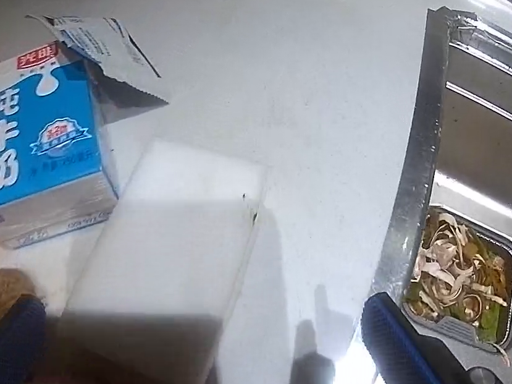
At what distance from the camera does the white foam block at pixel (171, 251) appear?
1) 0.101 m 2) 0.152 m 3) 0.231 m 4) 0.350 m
2
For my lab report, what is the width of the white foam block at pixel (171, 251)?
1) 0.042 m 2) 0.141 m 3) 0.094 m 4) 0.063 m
4
